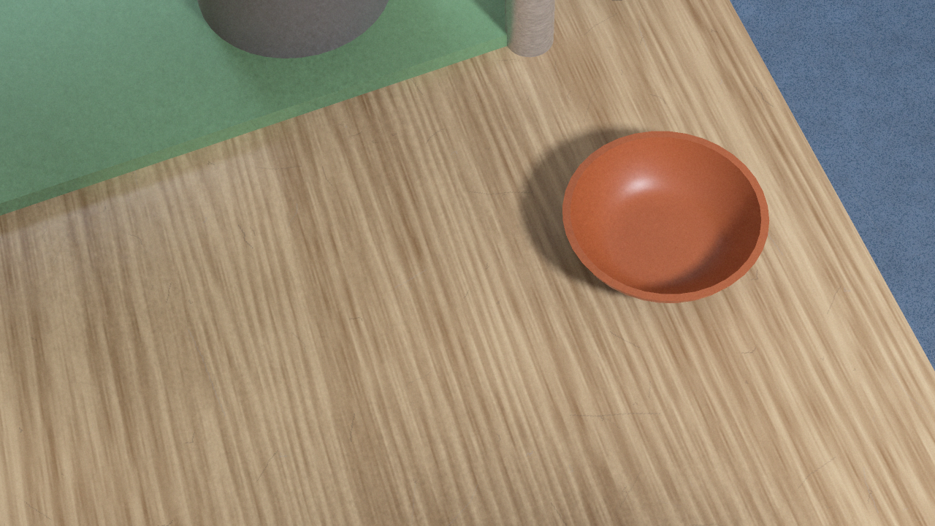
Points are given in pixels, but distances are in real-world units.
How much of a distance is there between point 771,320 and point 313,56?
8.67 inches

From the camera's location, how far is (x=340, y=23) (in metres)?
0.602

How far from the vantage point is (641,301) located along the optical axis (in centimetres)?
55.1

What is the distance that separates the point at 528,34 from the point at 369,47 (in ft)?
0.223

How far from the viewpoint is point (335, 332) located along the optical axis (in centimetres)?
54.7

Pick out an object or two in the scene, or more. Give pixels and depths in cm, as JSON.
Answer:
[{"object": "bowl", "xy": [665, 216], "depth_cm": 56.6}]

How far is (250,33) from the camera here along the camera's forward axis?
1.972ft

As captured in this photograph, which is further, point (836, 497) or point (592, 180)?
point (592, 180)

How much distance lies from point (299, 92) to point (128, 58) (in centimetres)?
7.7

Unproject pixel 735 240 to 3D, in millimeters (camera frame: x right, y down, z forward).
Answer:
(102, -9, 552)

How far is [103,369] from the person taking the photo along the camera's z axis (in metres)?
0.541

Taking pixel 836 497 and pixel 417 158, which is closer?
pixel 836 497

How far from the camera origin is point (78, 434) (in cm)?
52.7

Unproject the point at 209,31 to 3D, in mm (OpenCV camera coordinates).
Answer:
(-111, -99, 620)

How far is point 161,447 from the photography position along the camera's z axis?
0.524 meters

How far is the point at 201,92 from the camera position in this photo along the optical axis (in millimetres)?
602

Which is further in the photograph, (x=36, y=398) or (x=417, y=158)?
(x=417, y=158)

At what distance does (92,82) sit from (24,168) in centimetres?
4.9
